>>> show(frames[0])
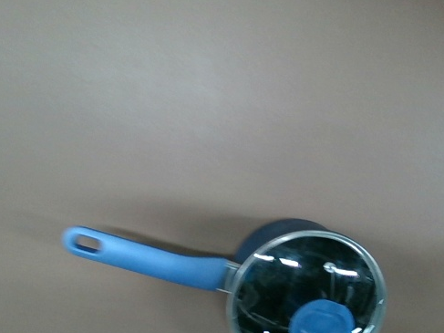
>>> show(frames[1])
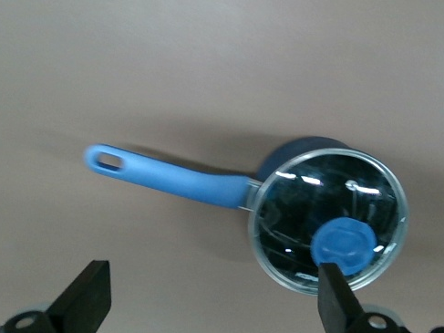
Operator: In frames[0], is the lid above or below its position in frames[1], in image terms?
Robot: below
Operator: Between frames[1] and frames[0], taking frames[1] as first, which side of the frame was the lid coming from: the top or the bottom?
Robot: the top
